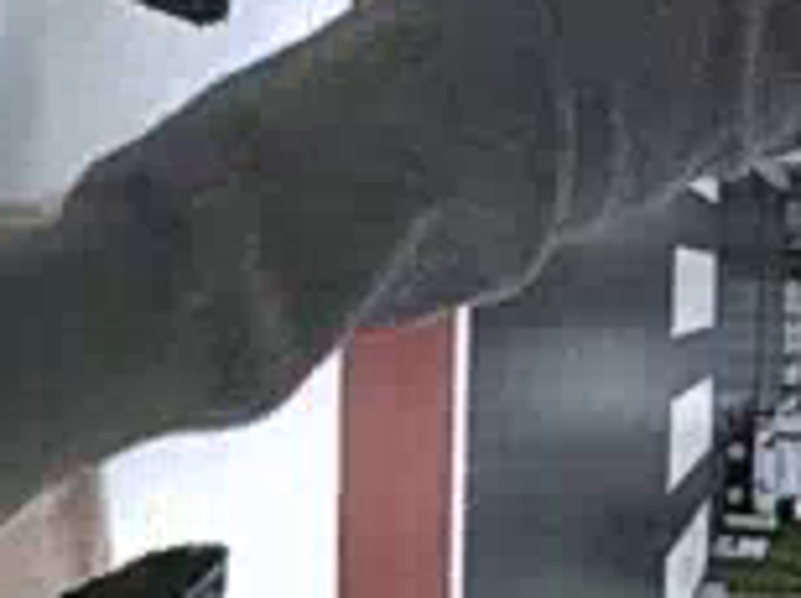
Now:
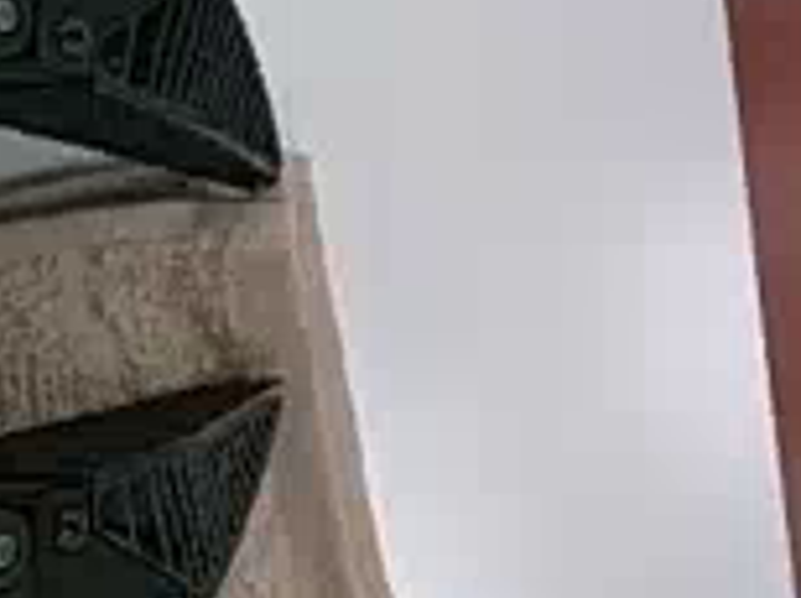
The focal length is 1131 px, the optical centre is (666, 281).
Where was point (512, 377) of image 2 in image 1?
[137, 542]
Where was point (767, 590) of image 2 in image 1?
out of view
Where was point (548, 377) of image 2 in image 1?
[163, 546]
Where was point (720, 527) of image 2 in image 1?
out of view
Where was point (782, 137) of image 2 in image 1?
[404, 393]
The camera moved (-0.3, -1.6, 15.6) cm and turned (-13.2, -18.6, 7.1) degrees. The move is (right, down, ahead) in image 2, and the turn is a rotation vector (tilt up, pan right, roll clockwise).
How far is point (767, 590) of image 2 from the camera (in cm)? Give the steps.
Match in image 1: out of view, so can't triangulate
Depth by eye ≈ 42.6 cm
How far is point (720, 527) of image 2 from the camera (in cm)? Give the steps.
Match in image 1: out of view, so can't triangulate
Depth by eye ≈ 39.0 cm
